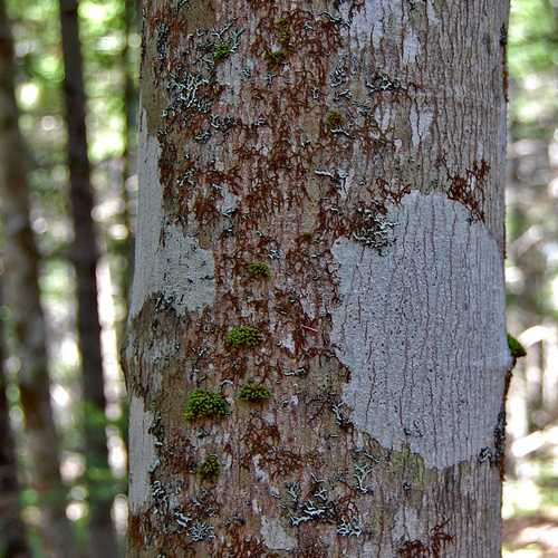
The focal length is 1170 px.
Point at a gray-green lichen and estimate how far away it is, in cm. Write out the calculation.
Pixel: (165, 248)
Endpoints: (143, 116), (183, 313)
Size in pixels = √((183 - 143)² + (313 - 116)²) = 201 px
Physical size ≈ 14.8 cm
Depth = focal length · physical size / size in pixels = 1170 · 14.8 / 201 = 86.1 cm
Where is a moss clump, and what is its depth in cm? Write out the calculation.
Pixel: (205, 405)
Endpoints: (184, 407), (228, 403)
Size in pixels = √((228 - 184)² + (407 - 403)²) = 44 px
Physical size ≈ 3.1 cm
Depth = focal length · physical size / size in pixels = 1170 · 3.1 / 44 = 82.4 cm
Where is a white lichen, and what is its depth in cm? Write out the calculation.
Pixel: (276, 535)
Endpoints: (261, 520), (291, 549)
Size in pixels = √((291 - 261)² + (549 - 520)²) = 42 px
Physical size ≈ 2.9 cm
Depth = focal length · physical size / size in pixels = 1170 · 2.9 / 42 = 80.8 cm
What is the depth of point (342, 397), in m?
0.805
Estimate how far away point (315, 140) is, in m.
0.813
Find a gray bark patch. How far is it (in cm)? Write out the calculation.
Pixel: (423, 333)
Endpoints: (421, 194), (427, 464)
Size in pixels = √((427 - 421)² + (464 - 194)²) = 270 px
Physical size ≈ 19.1 cm
Depth = focal length · physical size / size in pixels = 1170 · 19.1 / 270 = 82.8 cm
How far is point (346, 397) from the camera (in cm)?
80.5
